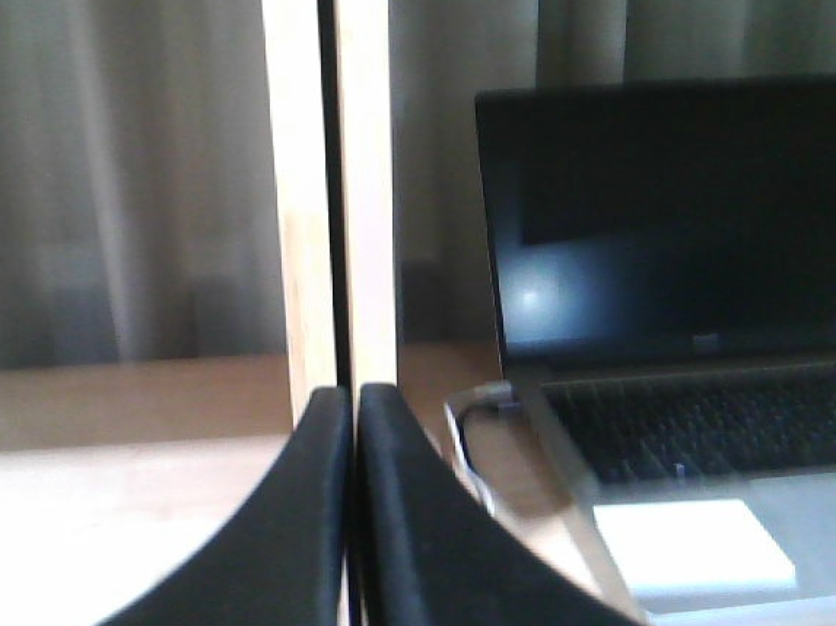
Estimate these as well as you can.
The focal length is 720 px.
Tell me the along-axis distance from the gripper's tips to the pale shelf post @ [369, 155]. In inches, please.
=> 6.3in.
